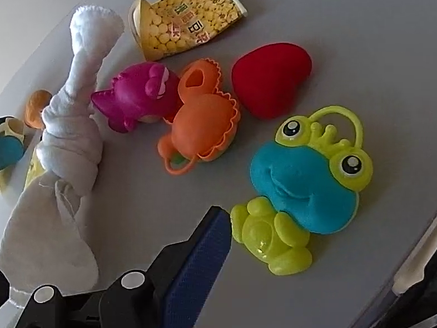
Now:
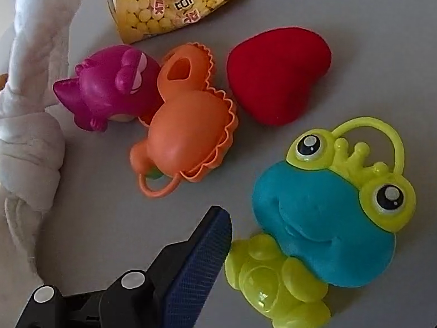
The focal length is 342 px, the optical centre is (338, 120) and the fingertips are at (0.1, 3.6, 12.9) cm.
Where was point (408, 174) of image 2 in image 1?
[366, 148]
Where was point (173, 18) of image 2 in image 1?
[187, 40]
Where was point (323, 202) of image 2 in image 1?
[302, 169]
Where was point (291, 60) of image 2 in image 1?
[280, 68]
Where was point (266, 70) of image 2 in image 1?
[260, 76]
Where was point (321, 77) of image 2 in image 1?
[305, 81]
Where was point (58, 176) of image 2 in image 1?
[96, 169]
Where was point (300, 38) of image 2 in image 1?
[288, 51]
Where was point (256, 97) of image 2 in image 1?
[254, 97]
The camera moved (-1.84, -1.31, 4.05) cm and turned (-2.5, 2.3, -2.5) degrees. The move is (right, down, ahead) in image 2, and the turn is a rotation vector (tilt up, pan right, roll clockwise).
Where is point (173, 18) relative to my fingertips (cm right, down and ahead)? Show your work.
In image 1: (187, 40)
Lens distortion: too large to triangulate
Depth by eye ~ 17.3 cm
Right of the camera ~ -9.5 cm
Down from the camera ~ -5.9 cm
From the fingertips = (right, down, depth) - fingertips = (-9.5, -5.9, 17.3) - (0.1, 3.6, 12.9) = (-9.6, -9.5, 4.4) cm
Between the fingers? no
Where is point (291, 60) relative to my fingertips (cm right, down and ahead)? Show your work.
In image 1: (280, 68)
Lens distortion: small
Without the rotation = (280, 68) rotated by (2.5, -2.3, 2.5) degrees = (268, 49)
Shift in x = 268 - 291 = -23 px
Pixels from centre = 268 - 338 = -70 px
Depth = (focal length * move right - pixels from centre * move ahead) / shift = (342 * (-1.84) - (-70) * 4.05) / (-23) = (-629.28 - (-283.5)) / (-23) = -345.78 / (-23) = 15.0 cm
Right of the camera = (x - centre x) * depth / focal length = (291 - 338) * 15.0 / 342 = -2.1 cm
Down from the camera = (y - centre y) * depth / focal length = (60 - 120) * 15.0 / 342 = -2.6 cm
From the fingertips = (right, down, depth) - fingertips = (-2.1, -2.6, 15.0) - (0.1, 3.6, 12.9) = (-2.2, -6.2, 2.1) cm
Between the fingers? no
